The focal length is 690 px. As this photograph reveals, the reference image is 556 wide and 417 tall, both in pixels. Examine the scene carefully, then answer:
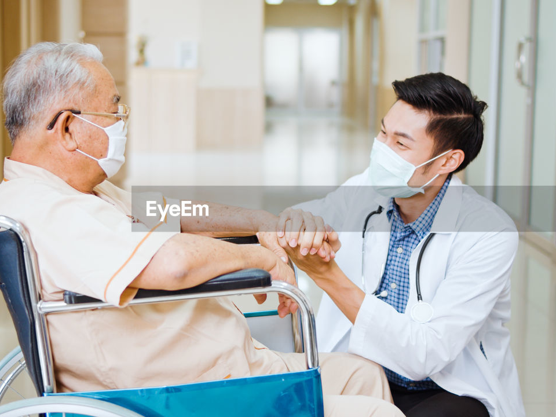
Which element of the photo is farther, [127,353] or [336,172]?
[336,172]

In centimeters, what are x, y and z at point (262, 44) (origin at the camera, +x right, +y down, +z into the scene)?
(-25, -250, 1062)

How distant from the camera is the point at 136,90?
9.19 metres

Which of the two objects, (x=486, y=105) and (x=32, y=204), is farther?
(x=486, y=105)

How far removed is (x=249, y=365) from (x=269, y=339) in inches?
13.1

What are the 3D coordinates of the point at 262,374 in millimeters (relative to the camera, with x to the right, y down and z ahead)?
(-30, 318, 1332)

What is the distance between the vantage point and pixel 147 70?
30.2ft

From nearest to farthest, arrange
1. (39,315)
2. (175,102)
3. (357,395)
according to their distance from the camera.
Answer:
1. (39,315)
2. (357,395)
3. (175,102)

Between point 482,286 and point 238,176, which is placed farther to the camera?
point 238,176

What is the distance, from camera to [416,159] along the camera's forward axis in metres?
1.58

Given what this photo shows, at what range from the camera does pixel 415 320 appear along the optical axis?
141cm

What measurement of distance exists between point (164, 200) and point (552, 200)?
3193 millimetres

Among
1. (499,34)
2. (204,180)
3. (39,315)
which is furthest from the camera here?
(204,180)

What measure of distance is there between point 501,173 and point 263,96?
5.88 metres

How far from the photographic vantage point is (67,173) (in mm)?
1294

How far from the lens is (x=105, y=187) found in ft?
5.10

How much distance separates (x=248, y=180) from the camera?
22.3ft

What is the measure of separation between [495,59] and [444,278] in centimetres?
432

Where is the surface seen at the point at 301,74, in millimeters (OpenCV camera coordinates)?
(667, -3836, 19919)

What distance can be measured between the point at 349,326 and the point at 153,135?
8011 mm

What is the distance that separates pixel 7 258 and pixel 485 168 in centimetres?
501

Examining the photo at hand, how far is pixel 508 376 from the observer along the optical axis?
155 centimetres

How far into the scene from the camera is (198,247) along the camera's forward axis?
3.67ft
